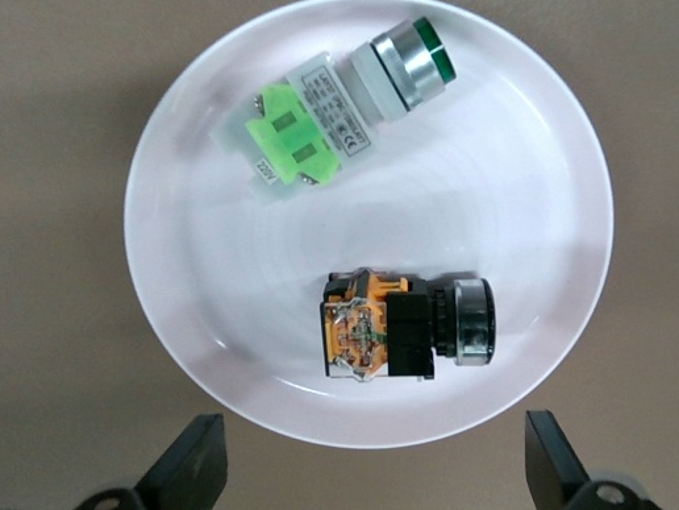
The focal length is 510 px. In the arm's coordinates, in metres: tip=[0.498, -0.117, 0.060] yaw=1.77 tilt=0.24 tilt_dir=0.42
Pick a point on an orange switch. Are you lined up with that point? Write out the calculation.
Orange switch: at (394, 324)
Where the gripper would land: (374, 357)
Error right in the image ~ 0.008 m
Error up in the image ~ 0.014 m
Image right, in the arm's axes = (cos(yaw), sin(yaw)) = (cos(1.77), sin(1.77)) = (-0.198, 0.980)
Image up, in the arm's axes = (-sin(yaw), cos(yaw)) = (-0.980, -0.198)
Move = error right * image right + error up * image up = 0.008 * (-0.198, 0.980) + 0.014 * (-0.980, -0.198) = (-0.015, 0.005) m
New position = tip + move = (0.498, -0.117) + (-0.015, 0.005) = (0.483, -0.112) m
Length of the move = sqrt((-0.015)**2 + 0.005**2) = 0.016 m
Lined up (within 0.02 m)? 0.016 < 0.02, so yes
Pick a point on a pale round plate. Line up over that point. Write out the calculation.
Pale round plate: at (563, 154)
Where the gripper would land: (374, 357)
Error right in the image ~ 0.075 m
Error up in the image ~ 0.074 m
Image right, in the arm's axes = (cos(yaw), sin(yaw)) = (cos(1.77), sin(1.77)) = (-0.198, 0.980)
Image up, in the arm's axes = (-sin(yaw), cos(yaw)) = (-0.980, -0.198)
Move = error right * image right + error up * image up = 0.075 * (-0.198, 0.980) + 0.074 * (-0.980, -0.198) = (-0.087, 0.059) m
New position = tip + move = (0.498, -0.117) + (-0.087, 0.059) = (0.411, -0.058) m
Length of the move = sqrt((-0.087)**2 + 0.059**2) = 0.105 m
Lined up before the move (within 0.02 m)? 0.105 >= 0.02, so no
